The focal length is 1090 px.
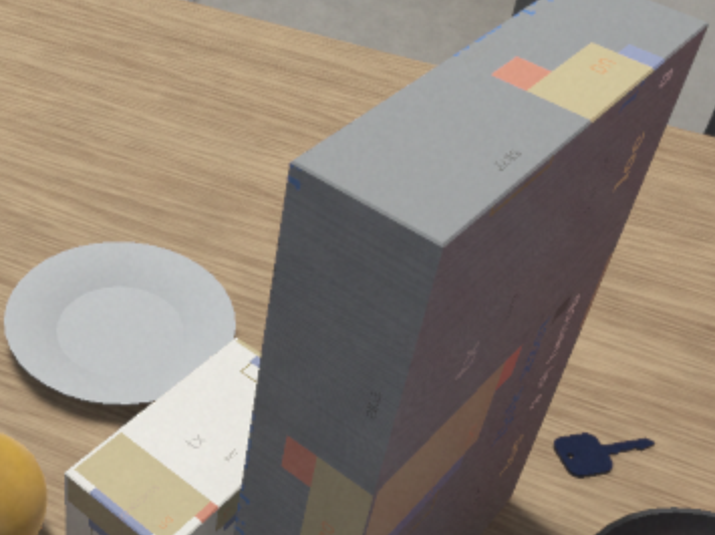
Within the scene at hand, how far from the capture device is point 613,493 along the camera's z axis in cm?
63.4

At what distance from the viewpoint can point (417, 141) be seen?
1.113ft

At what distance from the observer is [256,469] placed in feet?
1.348

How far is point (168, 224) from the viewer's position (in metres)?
0.745

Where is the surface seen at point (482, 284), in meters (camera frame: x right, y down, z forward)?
(0.038, 0.005, 0.354)

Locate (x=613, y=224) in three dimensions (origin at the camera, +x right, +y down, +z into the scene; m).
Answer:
(0.104, -0.018, 0.470)

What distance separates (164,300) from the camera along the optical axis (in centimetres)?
68.2

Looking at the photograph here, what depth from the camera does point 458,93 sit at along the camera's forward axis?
14.34 inches

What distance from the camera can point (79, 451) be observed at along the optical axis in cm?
58.7

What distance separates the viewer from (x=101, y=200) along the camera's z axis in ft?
2.472

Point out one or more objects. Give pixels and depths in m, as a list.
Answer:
- plate (117, 320): 0.662 m
- key (593, 453): 0.649 m
- box (166, 497): 0.482 m
